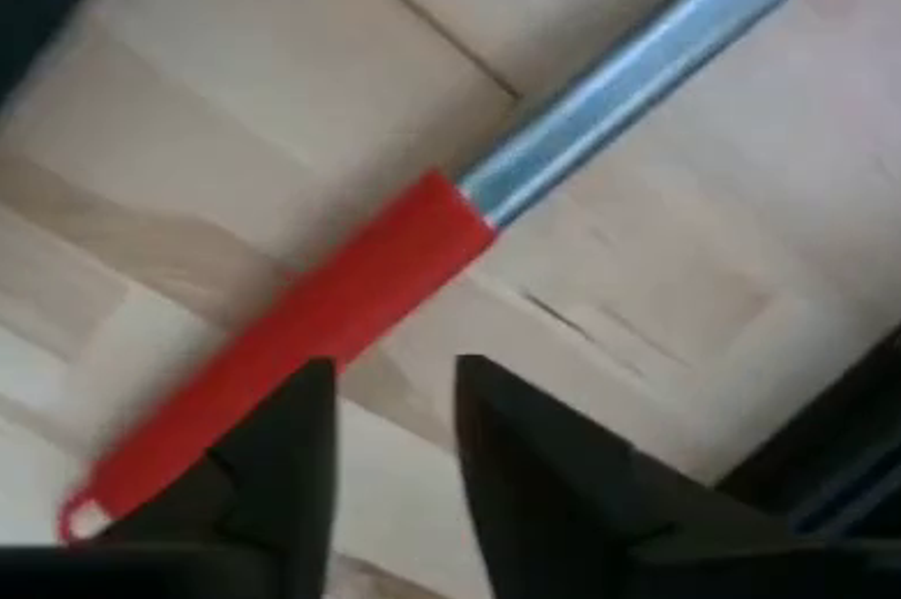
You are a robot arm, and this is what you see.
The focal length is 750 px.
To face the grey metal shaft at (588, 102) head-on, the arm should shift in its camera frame up.
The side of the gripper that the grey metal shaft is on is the right.
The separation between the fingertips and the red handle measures 5.7 cm.
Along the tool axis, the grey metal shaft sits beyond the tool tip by 6.0 cm.
